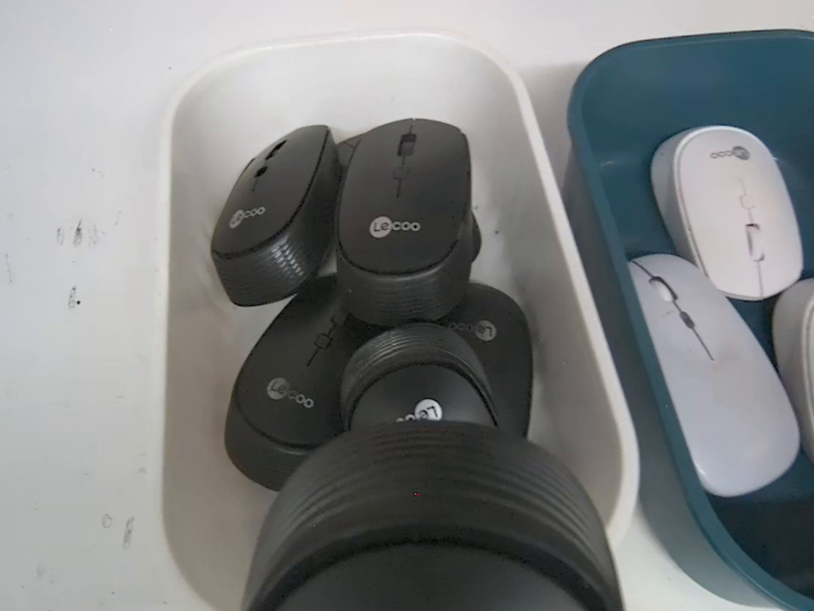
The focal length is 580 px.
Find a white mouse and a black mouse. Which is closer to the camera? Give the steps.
White mouse: at (718, 184), depth ≈ 28.6 cm
Black mouse: at (274, 230), depth ≈ 25.1 cm
Depths: 25.1 < 28.6
Closer to the camera: black mouse
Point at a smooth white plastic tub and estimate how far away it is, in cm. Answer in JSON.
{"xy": [348, 84], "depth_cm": 29.3}
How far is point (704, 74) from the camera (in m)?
0.29
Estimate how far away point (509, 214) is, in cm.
27.8
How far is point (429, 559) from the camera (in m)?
0.07
